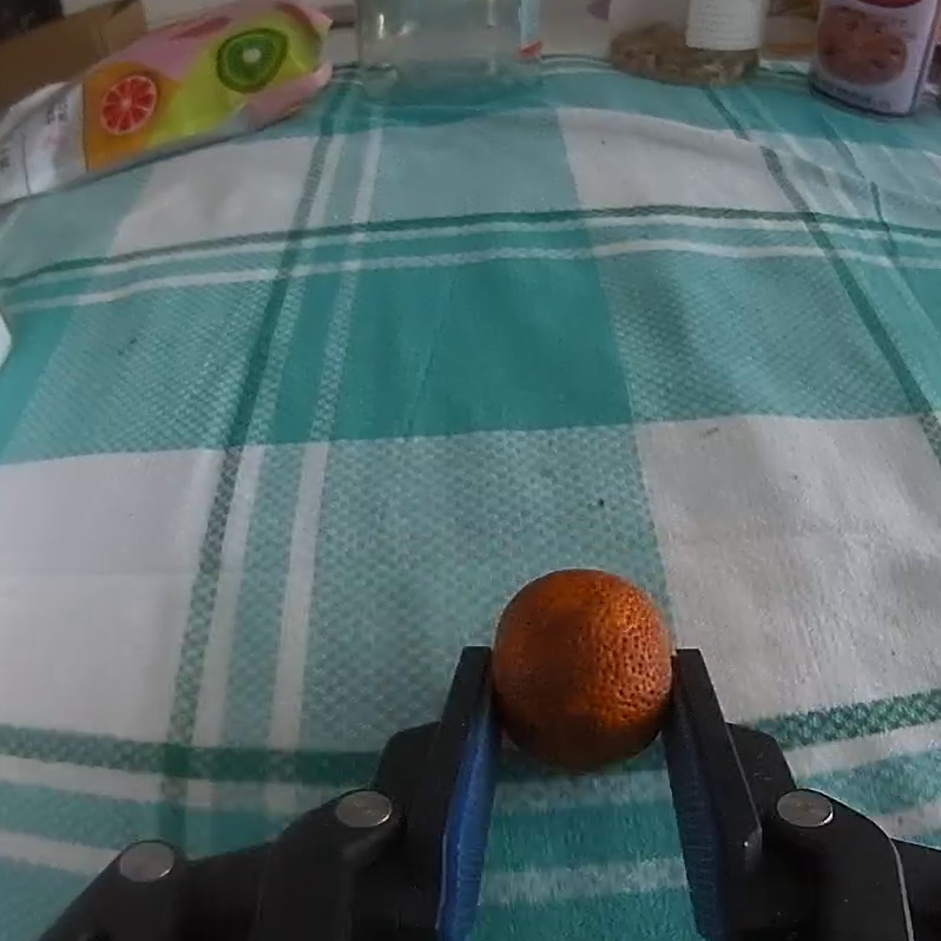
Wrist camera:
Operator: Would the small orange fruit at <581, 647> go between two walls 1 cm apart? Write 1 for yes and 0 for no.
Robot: 0
